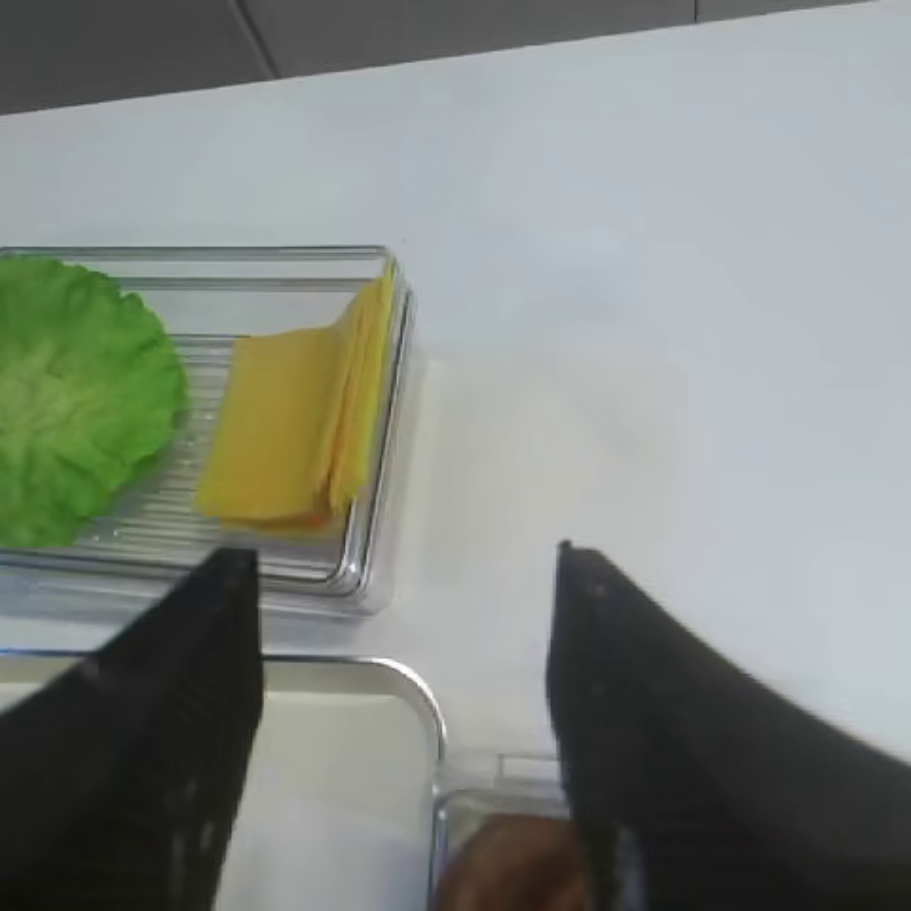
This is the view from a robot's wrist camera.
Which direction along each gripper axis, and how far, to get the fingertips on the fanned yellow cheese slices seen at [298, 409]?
Measured from the fingertips in the tool frame, the fanned yellow cheese slices seen at [298, 409] lie 0.042 m to the left, 0.064 m down and 0.250 m forward.
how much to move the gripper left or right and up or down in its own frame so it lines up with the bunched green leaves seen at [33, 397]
The in-plane displacement from the gripper axis to the bunched green leaves seen at [33, 397] amounts to 0.158 m to the left and 0.067 m down.
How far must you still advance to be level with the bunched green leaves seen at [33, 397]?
The bunched green leaves seen at [33, 397] are 0.271 m ahead.
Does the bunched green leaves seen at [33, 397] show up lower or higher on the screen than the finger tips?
In the picture, the bunched green leaves seen at [33, 397] appears higher than the finger tips.
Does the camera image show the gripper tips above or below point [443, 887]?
The gripper tips appear above point [443, 887] in the camera image.
